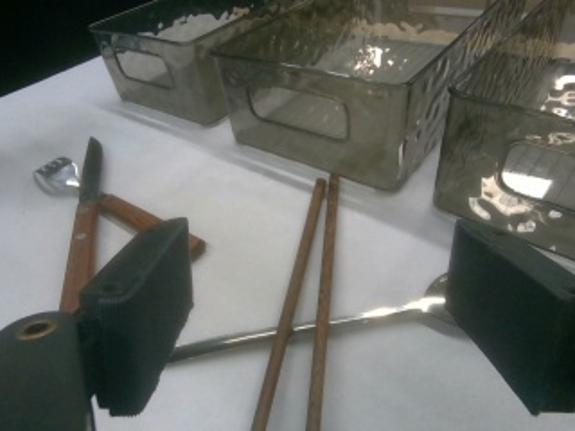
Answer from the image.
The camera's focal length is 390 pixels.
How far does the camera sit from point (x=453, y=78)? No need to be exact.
263 mm.
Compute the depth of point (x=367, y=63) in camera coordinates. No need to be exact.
Approximately 415 mm.
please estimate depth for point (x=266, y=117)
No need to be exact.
Point (x=266, y=117) sits about 294 mm away.
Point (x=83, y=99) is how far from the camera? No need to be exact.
Around 439 mm.
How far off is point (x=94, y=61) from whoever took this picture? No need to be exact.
530 mm or so.
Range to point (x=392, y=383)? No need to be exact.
The depth is 169 mm.
